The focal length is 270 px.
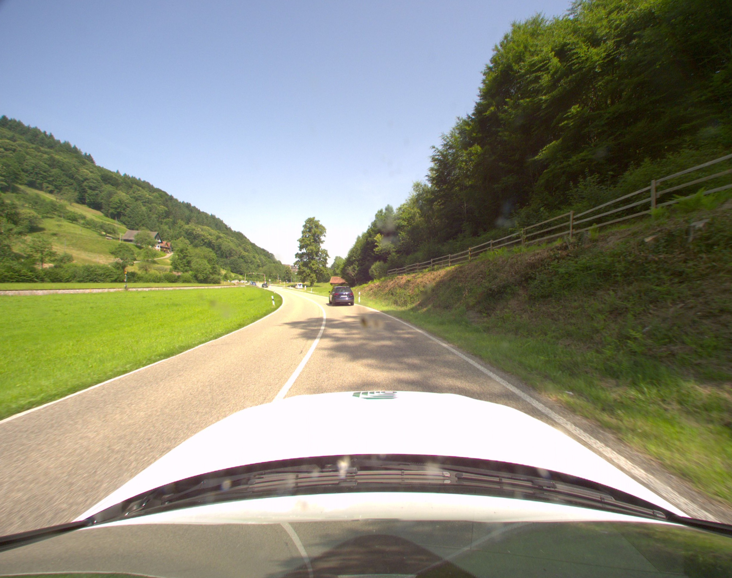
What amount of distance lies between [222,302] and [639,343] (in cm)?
4172

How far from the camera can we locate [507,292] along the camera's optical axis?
10179mm

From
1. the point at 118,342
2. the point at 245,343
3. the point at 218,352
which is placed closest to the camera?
the point at 218,352

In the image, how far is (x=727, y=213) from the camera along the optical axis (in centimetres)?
512

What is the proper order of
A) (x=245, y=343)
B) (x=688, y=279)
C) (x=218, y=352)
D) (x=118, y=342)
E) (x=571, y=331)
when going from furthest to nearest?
1. (x=118, y=342)
2. (x=245, y=343)
3. (x=218, y=352)
4. (x=571, y=331)
5. (x=688, y=279)

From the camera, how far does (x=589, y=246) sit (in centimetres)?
791

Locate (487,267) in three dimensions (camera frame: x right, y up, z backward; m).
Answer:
(5.82, 1.01, -13.76)

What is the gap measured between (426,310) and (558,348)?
10.4m

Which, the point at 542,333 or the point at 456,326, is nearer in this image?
the point at 542,333

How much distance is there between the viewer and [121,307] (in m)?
29.0

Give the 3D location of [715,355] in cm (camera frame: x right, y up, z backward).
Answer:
(460, -89, -366)

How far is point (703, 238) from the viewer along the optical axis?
16.3ft

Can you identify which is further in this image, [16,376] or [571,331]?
[16,376]

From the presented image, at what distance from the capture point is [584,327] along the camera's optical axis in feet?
19.2

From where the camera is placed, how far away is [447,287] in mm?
16282

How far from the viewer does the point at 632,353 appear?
4.36 meters

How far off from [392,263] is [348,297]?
20.3 metres

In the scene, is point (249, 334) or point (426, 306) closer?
point (249, 334)

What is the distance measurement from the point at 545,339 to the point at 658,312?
2.04 m

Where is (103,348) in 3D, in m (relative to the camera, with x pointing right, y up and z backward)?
(-12.08, -2.73, -12.36)

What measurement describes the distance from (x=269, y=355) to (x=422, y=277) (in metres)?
18.5

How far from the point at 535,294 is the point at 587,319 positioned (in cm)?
258

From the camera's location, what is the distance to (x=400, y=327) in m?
10.4
